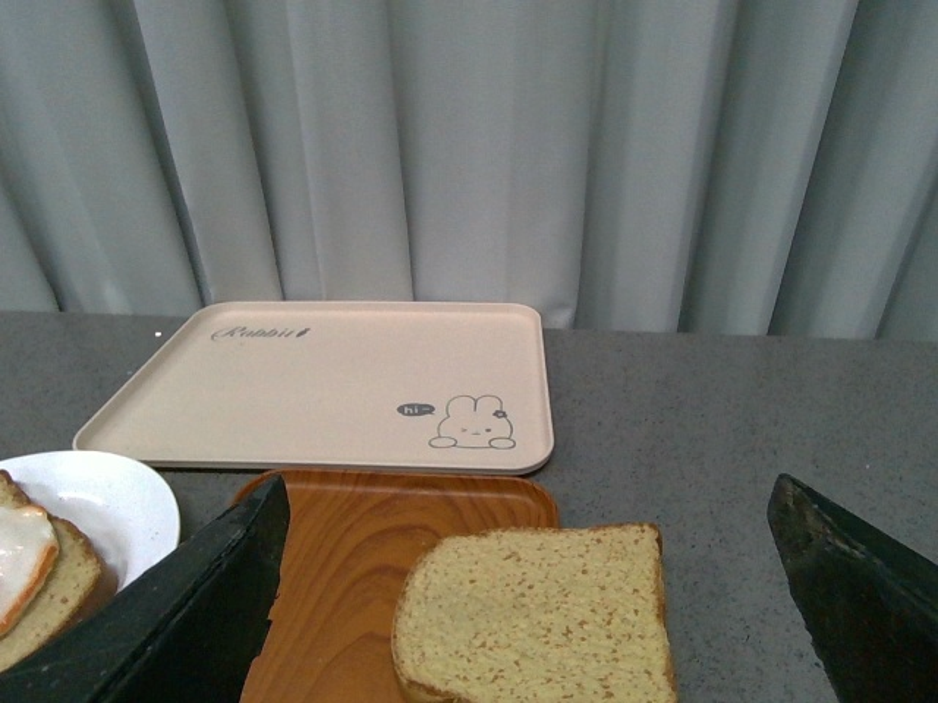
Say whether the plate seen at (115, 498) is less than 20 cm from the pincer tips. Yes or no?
No
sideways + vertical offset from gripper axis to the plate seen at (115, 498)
Left by 24.6 cm, down by 20.5 cm
